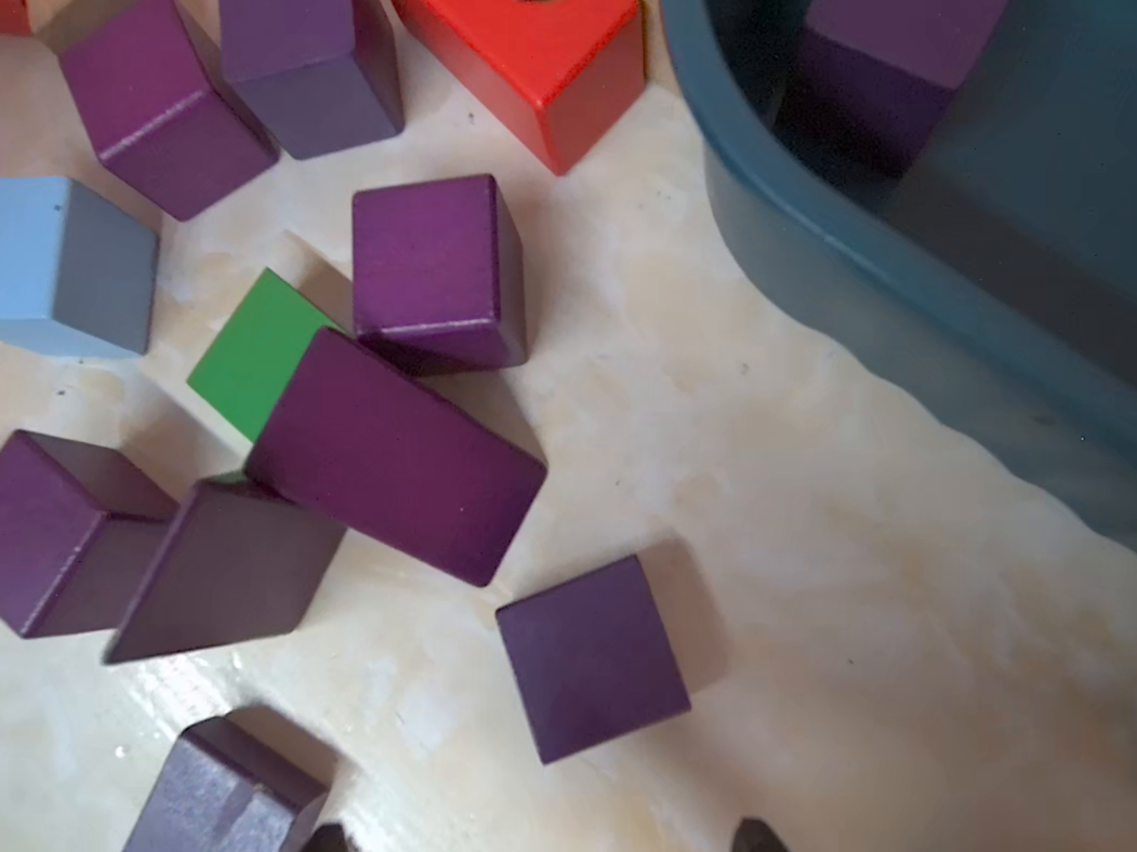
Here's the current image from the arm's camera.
The z-distance from the camera to the long purple brick located at <365, 451> is 0.136 m.
To fit around the long purple brick located at <365, 451>, the fingers should spread 0.029 m.
